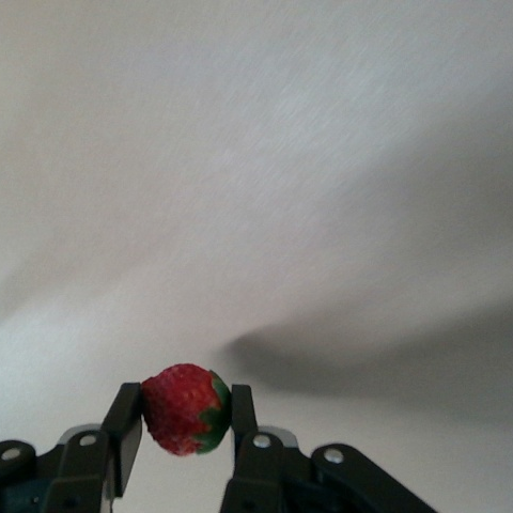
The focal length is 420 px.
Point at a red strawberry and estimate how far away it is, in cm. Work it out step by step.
Position in the image: (187, 412)
Edges: (183, 363), (190, 453)
Apparent span = √((190 - 183)² + (453 - 363)²) = 90 px
Physical span ≈ 3.0 cm
Distance from the camera = focal length × physical span / apparent span = 420 × 3.0 / 90 = 14.0 cm
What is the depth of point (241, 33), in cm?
15.8
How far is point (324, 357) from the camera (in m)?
0.174
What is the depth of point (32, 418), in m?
0.292
